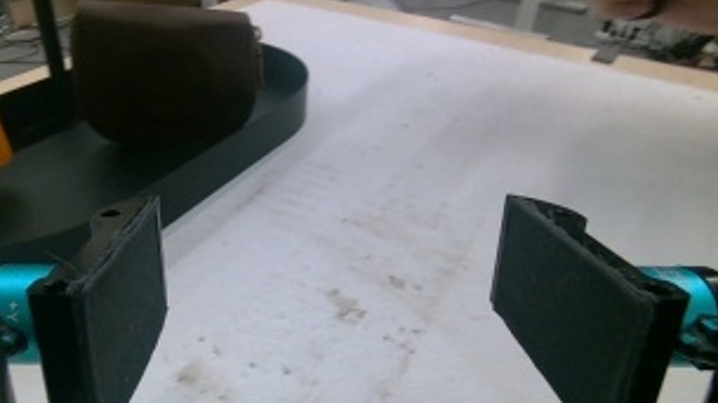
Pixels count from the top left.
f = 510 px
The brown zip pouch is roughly 10.7 centimetres across.
